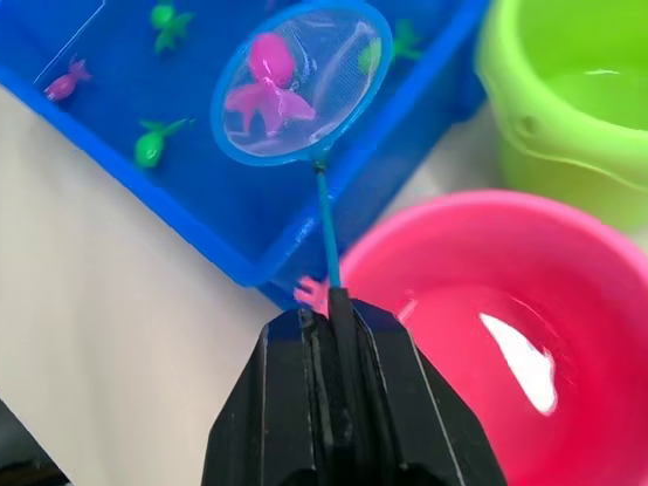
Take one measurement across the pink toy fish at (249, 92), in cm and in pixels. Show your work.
Physical span ≈ 2.9 cm
Opposite edges: (225, 103), (292, 74)
Span in the image = √((292 − 225)² + (103 − 74)²) = 73 px
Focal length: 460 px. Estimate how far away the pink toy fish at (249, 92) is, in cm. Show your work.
Distance from the camera = focal length × physical span ÷ span in the image = 460 × 2.9 ÷ 73 = 18.3 cm
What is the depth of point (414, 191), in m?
0.260
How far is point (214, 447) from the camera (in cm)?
6.1
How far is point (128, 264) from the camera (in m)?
0.312
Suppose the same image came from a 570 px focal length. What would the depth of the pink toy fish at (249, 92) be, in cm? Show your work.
Distance from the camera = focal length × physical span ÷ span in the image = 570 × 2.9 ÷ 73 = 22.6 cm
